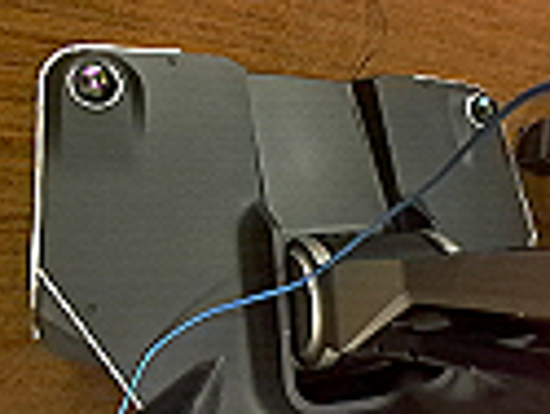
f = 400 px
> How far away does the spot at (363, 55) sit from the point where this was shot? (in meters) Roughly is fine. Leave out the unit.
0.70
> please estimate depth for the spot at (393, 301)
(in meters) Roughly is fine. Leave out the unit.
0.29
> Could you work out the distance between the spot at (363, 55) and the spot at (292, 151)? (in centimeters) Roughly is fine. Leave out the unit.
30
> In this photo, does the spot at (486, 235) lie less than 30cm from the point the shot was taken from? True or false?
False.
